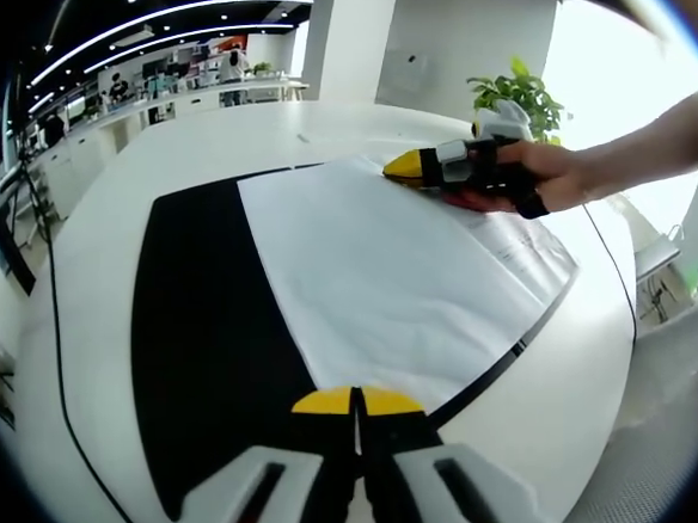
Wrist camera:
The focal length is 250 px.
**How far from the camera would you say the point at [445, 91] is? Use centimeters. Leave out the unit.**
226.4

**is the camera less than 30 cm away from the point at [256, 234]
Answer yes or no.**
Yes

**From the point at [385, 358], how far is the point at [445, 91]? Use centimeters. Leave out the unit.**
313.4

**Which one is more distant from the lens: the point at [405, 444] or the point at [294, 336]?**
point at [294, 336]

